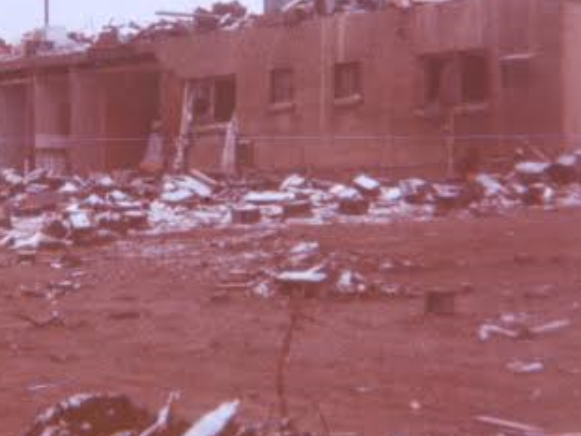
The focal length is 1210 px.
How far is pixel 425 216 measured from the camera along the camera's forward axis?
14.4 metres

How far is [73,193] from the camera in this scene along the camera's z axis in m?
17.5

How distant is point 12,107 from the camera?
24.6 m

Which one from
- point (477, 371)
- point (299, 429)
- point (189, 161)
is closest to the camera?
point (299, 429)

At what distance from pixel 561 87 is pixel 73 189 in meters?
7.04

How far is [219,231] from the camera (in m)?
13.6

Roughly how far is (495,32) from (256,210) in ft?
15.4

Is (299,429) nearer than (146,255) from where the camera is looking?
Yes

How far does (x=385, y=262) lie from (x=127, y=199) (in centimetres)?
663

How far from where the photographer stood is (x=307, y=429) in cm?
603

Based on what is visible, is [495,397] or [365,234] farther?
[365,234]

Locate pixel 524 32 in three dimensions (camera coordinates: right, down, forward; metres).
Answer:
(3.16, -2.53, 16.88)

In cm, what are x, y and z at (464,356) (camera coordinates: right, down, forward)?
(105, 84, 760)

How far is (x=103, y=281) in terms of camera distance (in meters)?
10.9

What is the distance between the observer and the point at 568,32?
16.6 metres

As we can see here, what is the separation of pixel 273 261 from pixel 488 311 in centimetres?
261

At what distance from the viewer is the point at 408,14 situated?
18.0 metres

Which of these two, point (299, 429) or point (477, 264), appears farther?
point (477, 264)

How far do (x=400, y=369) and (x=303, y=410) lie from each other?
1.04m

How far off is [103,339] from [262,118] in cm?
1189

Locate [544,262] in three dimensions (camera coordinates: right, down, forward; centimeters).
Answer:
(219, 38, 1084)

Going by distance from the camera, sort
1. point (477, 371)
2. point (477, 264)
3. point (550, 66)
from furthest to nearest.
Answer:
1. point (550, 66)
2. point (477, 264)
3. point (477, 371)

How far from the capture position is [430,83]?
58.9 ft
